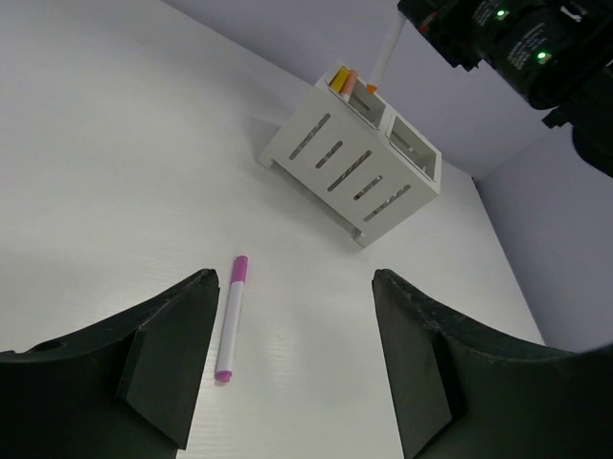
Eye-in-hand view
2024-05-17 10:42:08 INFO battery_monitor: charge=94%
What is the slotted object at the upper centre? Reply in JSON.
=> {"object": "white pen holder"}
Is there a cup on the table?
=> No, there is no cup on the table.
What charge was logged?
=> 94%
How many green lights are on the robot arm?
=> There are two green lights visible on the arm.
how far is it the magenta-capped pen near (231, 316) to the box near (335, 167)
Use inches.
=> That's roughly 8.5 in.
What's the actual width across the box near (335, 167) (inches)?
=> It's about 7.3 in across.
